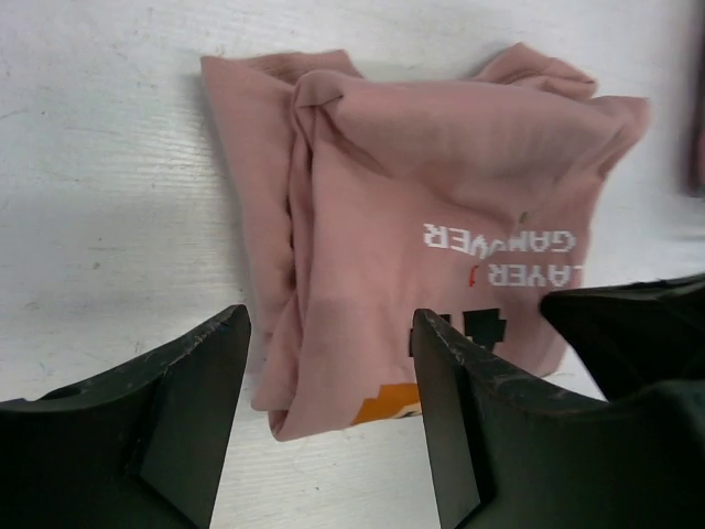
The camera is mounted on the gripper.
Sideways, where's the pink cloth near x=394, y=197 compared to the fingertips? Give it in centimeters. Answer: It's 3.0 cm to the right.
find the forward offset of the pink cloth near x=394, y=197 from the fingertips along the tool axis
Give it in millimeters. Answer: Estimated 79 mm.
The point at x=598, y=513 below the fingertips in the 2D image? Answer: Yes.
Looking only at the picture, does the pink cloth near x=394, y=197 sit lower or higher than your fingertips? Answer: The pink cloth near x=394, y=197 is higher in the picture.
